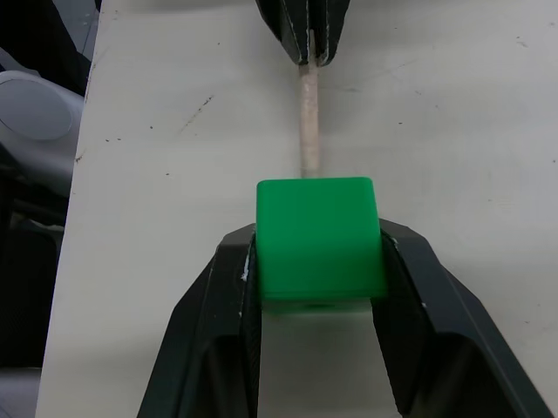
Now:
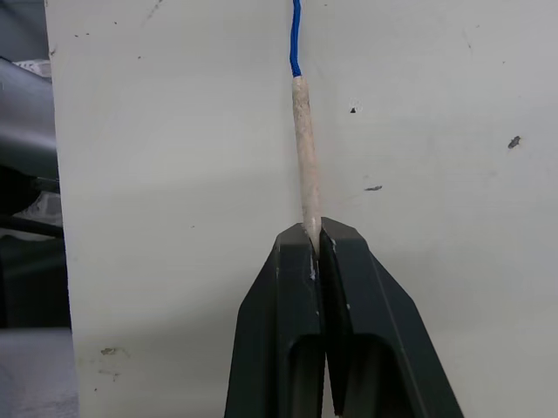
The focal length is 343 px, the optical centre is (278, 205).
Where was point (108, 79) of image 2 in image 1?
[129, 197]
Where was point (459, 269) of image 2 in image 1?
out of view
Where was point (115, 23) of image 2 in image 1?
[151, 125]
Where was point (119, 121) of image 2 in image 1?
[130, 255]
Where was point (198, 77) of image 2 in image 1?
[227, 210]
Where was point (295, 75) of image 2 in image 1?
moved
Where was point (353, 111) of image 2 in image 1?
hidden
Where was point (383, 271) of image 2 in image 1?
on the gripper
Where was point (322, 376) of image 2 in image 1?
on the gripper
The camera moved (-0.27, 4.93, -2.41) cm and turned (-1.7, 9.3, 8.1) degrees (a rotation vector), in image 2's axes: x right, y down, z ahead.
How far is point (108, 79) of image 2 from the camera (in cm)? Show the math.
Same point in image 1: (129, 197)
Lens distortion: small
Corrected for the turn = (129, 197) rotated by (1.7, -9.3, -8.1) degrees = (57, 213)
Parallax in y = 213 − 79 = 134 px
Pixels from centre = 213 − 205 = 8 px
Depth = (focal length × move down − pixels from centre × move ahead) / parallax = (343 × 4.93 − 8 × (-2.41)) / 134 = (1690.99 − (-19.28)) / 134 = 1710.27 / 134 = 12.8 cm
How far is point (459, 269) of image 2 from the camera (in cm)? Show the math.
Same point in image 1: out of view, so can't triangulate
Depth ≈ 10.6 cm
